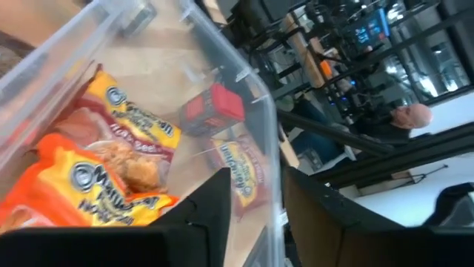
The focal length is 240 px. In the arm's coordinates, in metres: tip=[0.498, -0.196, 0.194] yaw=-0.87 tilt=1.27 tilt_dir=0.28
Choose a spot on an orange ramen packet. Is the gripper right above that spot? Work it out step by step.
Orange ramen packet: at (81, 185)
Where the gripper would land: (63, 251)
Offset right in the image ≈ -0.026 m (measured parallel to the ground, though from here the point appears right of the landing spot)
Offset up in the image ≈ 0.033 m
Image right, in the arm's axes = (cos(yaw), sin(yaw)) = (cos(-0.87), sin(-0.87)) = (0.645, -0.764)
Image up, in the arm's axes = (-sin(yaw), cos(yaw)) = (0.764, 0.645)
Move = offset right × image right + offset up × image up = -0.026 × (0.645, -0.764) + 0.033 × (0.764, 0.645) = (0.008, 0.041) m
Goal = tip + move = (0.498, -0.196) + (0.008, 0.041) = (0.506, -0.155) m
Length of the move = √(0.008² + 0.041²) = 0.042 m
Lined up (within 0.02 m)? 0.042 ≥ 0.02, so no
